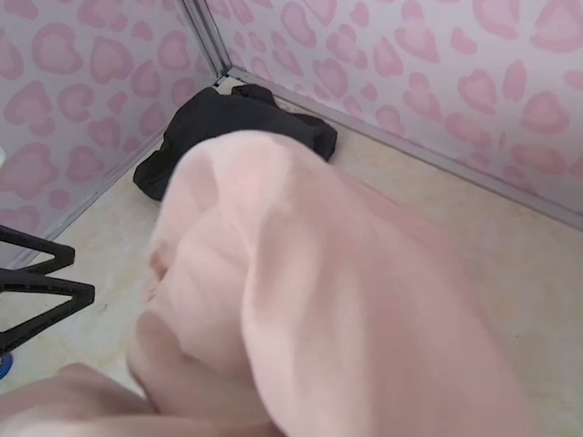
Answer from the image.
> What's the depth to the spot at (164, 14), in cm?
80.9 cm
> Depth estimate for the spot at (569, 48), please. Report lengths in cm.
38.8 cm
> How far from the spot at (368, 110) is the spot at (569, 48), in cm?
34.3 cm
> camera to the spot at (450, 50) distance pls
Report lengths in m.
0.498 m
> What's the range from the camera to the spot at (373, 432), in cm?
7.5 cm
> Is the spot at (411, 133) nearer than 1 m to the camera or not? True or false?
True
